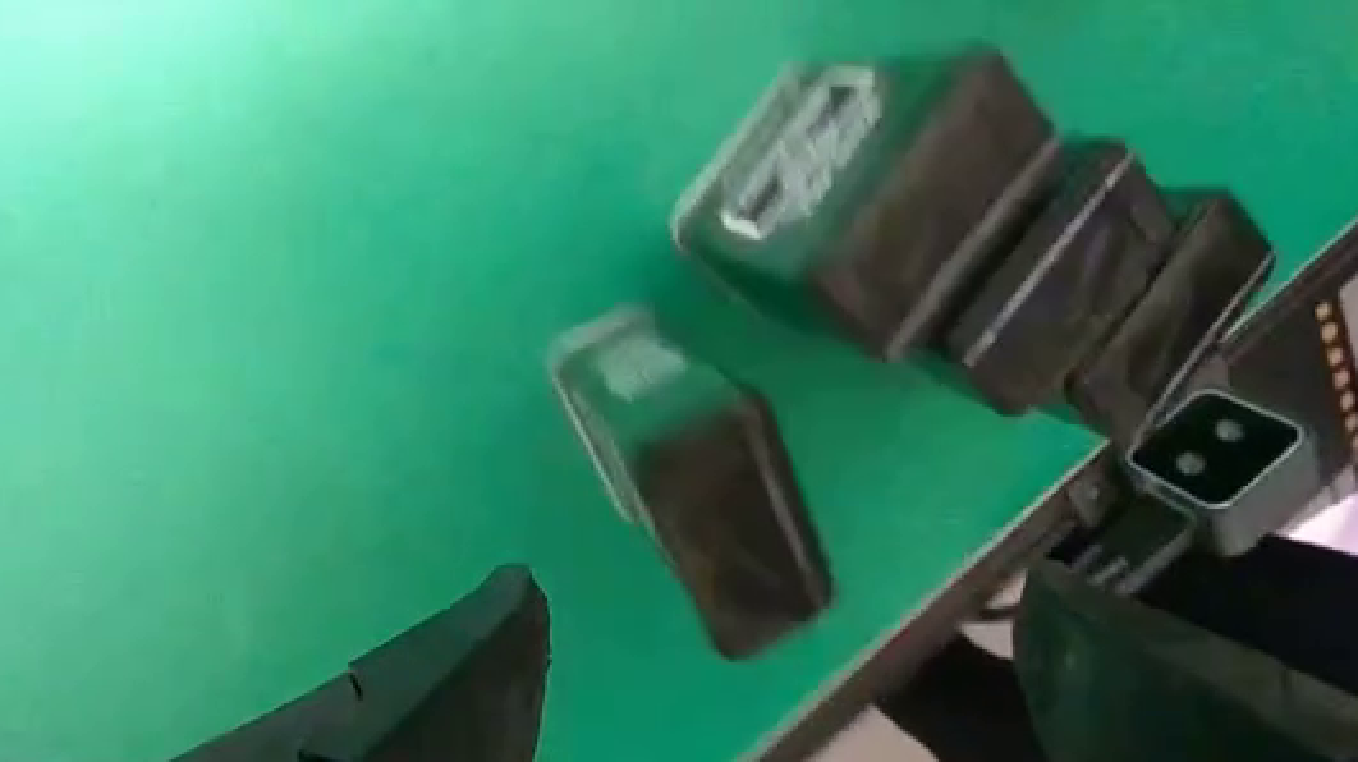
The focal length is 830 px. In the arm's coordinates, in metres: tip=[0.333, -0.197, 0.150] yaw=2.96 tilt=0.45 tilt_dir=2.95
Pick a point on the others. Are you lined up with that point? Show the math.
Others: pixel (978, 226)
Spot straight below the gripper: (624, 466)
Error right in the picture: about 0.069 m
Error up in the picture: about 0.043 m
Picture right, in the arm's axes = (cos(yaw), sin(yaw)) = (cos(2.96), sin(2.96)) = (-0.984, 0.181)
Picture up, in the arm's axes = (-sin(yaw), cos(yaw)) = (-0.181, -0.984)
Move = error right * picture right + error up * picture up = 0.069 * (-0.984, 0.181) + 0.043 * (-0.181, -0.984) = (-0.076, -0.030) m
Goal = tip + move = (0.333, -0.197) + (-0.076, -0.030) = (0.257, -0.227) m
Length of the move = sqrt((-0.076)^2 + (-0.030)^2) = 0.082 m
Lined up (within 0.02 m)? 0.082 >= 0.02, so no
